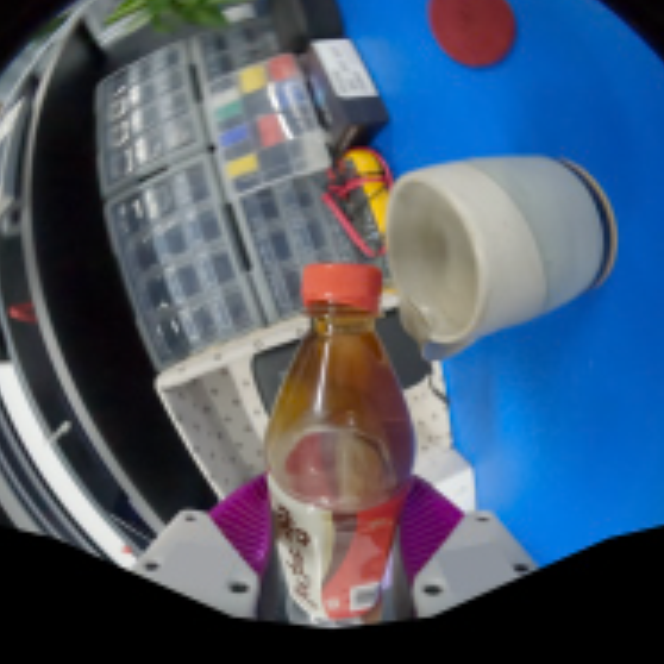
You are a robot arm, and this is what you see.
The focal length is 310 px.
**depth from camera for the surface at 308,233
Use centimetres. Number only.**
40.1

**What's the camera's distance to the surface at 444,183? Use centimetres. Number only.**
9.1

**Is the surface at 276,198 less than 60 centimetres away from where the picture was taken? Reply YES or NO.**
YES.

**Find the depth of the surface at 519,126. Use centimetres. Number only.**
13.6

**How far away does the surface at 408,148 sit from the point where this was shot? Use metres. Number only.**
0.277

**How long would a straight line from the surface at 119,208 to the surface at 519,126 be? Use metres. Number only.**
0.470

